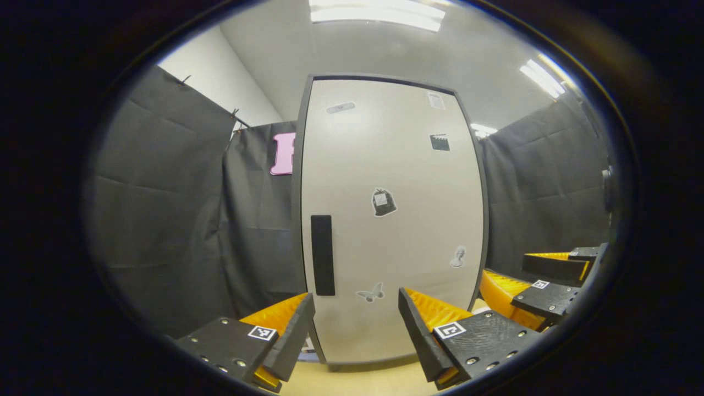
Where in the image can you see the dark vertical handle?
(323, 254)
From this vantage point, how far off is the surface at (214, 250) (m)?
approx. 0.784 m
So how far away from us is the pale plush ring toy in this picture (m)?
I don't see a pale plush ring toy.
